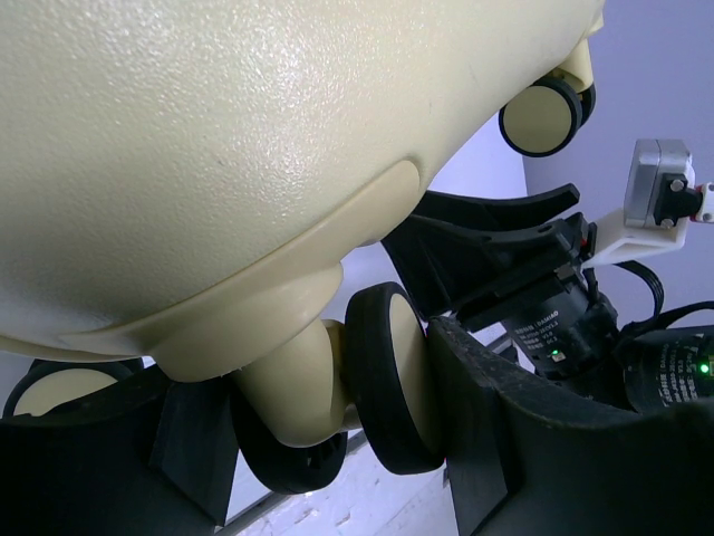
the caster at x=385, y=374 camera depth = 10 cm
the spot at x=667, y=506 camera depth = 4 cm
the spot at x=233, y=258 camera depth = 7 cm
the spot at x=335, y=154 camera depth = 7 cm
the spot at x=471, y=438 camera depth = 10 cm
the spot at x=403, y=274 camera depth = 28 cm
